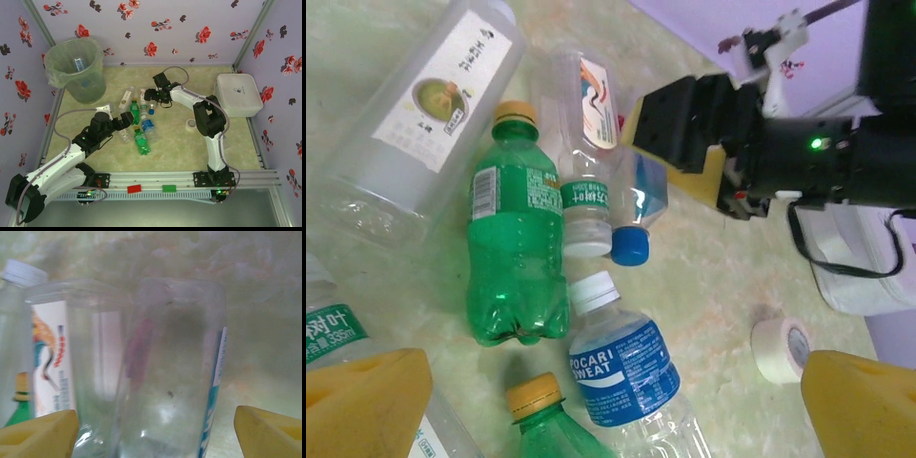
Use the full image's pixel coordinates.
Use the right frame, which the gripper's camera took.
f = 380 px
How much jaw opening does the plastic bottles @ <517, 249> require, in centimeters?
5.4 centimeters

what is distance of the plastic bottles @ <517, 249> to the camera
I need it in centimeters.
21.1 centimeters

